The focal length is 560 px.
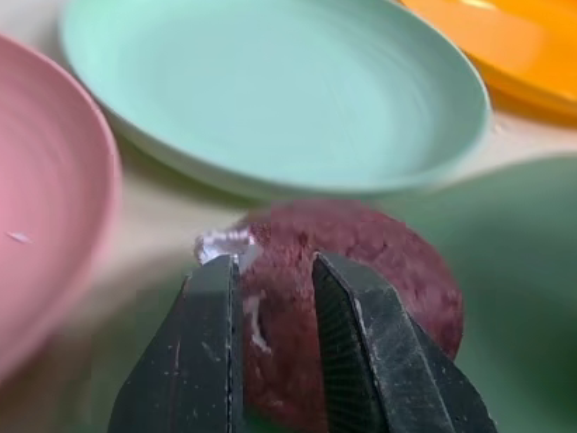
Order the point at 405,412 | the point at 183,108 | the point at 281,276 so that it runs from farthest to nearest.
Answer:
the point at 183,108, the point at 281,276, the point at 405,412

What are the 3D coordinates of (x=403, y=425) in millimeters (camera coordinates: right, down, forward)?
(13, 23, 62)

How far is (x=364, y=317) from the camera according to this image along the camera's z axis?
0.248ft

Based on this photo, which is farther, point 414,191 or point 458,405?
point 414,191

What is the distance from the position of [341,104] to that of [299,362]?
0.177 m

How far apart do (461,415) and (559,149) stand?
26.4 centimetres

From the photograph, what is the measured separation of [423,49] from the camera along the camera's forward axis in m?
0.303

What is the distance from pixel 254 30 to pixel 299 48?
0.086ft

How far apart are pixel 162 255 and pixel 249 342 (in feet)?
0.229

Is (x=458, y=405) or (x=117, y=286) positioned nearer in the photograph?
(x=458, y=405)

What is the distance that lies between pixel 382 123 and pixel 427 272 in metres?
0.148

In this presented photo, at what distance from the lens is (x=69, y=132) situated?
0.193 metres

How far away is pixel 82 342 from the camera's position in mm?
148

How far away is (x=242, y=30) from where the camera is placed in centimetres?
29.5

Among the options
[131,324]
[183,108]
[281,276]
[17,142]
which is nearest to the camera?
[281,276]

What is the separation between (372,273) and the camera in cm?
8.7

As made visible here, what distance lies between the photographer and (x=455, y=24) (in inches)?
14.67

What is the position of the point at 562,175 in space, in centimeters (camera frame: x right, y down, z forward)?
(12.7, -1.9, 27.3)

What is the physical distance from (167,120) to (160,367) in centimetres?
16.9

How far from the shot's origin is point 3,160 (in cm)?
18.4

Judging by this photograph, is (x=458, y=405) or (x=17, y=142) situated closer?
(x=458, y=405)

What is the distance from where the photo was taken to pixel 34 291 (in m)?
0.150

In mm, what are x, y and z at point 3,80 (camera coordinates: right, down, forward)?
(-110, -53, 203)
